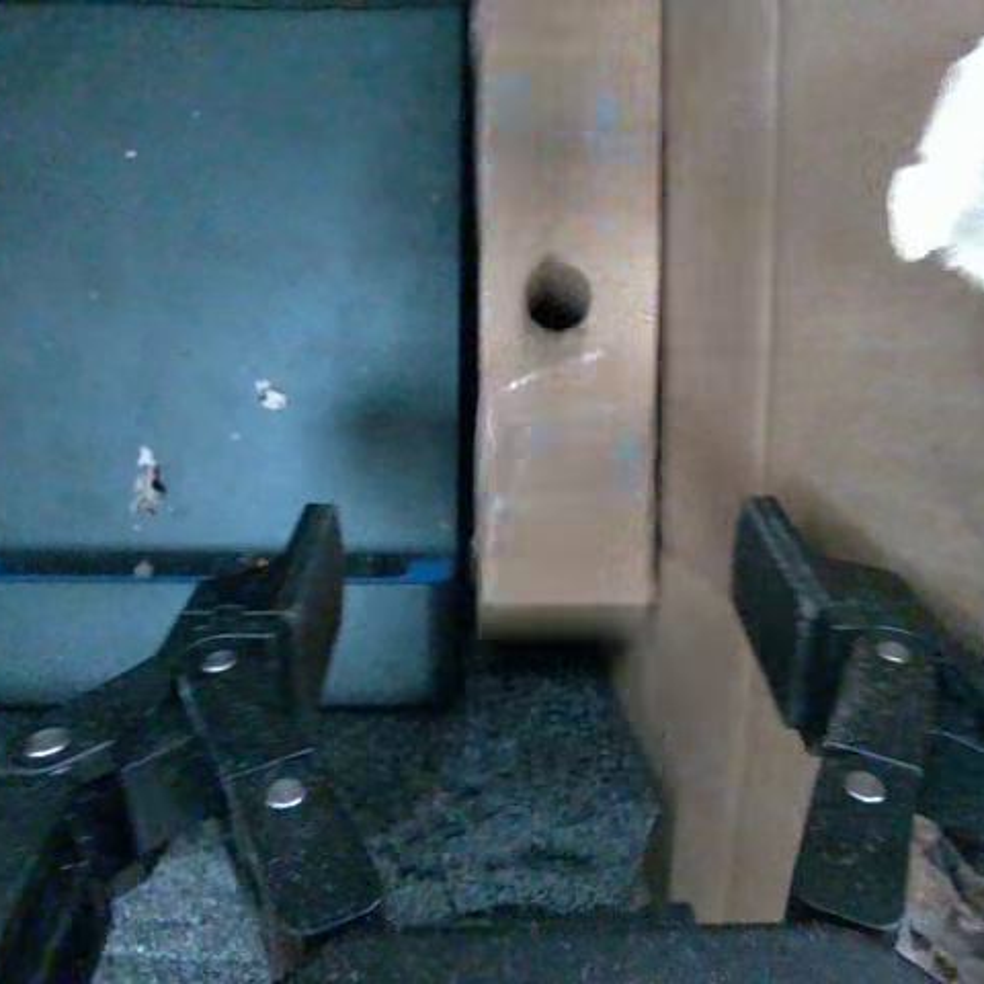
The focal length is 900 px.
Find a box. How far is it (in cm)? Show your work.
Position in the image: (562, 439)
Opposite edges: (478, 319), (659, 319)
Span in the image = 659 - 478 = 181 px
Physical span: about 4.7 cm
Depth = focal length * physical span / span in the image = 900 * 4.7 / 181 = 23.4 cm
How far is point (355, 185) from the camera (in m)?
0.27
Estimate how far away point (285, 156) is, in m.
0.27
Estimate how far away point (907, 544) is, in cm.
13.8
